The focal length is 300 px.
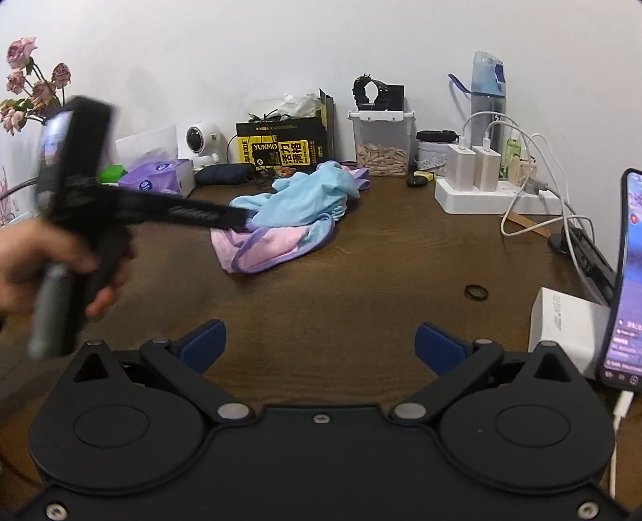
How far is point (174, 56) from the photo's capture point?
1.874 ft

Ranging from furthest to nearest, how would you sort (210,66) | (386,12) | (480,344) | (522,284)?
(210,66) → (386,12) → (522,284) → (480,344)

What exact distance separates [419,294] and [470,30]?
538mm

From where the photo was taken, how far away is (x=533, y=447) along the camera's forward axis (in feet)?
0.12

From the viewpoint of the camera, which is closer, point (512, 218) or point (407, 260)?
point (407, 260)

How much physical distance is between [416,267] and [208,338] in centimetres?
22.2

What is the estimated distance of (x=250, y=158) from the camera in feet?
1.96

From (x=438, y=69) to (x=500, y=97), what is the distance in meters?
0.14

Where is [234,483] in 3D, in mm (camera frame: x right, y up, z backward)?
(-14, -37, -36)

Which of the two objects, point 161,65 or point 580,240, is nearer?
point 580,240

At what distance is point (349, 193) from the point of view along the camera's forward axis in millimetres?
377

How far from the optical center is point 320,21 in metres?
0.48

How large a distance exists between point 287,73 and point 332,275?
0.49 meters

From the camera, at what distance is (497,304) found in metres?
0.23

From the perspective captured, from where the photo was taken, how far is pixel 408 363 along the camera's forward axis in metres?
0.19

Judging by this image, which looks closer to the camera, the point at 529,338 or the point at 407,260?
the point at 529,338

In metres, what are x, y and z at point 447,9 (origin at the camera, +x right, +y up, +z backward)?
(0.246, 0.473, -0.400)

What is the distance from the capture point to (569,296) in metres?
0.18

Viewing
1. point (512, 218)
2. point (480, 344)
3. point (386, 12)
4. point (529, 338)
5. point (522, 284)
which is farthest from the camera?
point (386, 12)

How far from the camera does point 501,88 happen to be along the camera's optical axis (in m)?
0.40

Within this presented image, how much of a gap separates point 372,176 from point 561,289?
37.9cm

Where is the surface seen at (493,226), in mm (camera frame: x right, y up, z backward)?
(224, 34, -345)

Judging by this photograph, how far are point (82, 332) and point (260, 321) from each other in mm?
193
